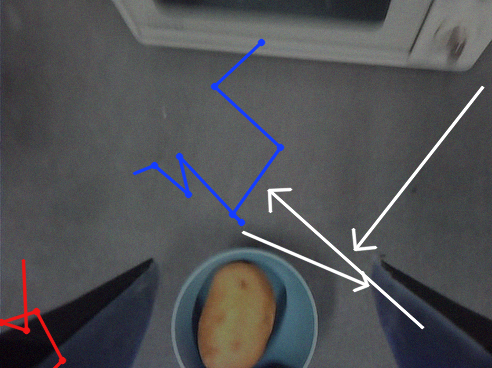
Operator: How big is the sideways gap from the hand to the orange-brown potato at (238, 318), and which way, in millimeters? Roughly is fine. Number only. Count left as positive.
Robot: +25
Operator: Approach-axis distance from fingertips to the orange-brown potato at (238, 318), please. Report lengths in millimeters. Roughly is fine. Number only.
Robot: 126
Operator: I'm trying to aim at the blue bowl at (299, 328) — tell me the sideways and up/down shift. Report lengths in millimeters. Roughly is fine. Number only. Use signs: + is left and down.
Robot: [-26, +152]
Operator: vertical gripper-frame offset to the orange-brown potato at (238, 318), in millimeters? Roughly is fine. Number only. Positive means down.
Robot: +126
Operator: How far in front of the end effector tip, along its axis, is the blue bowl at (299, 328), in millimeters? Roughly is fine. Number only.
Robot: 144
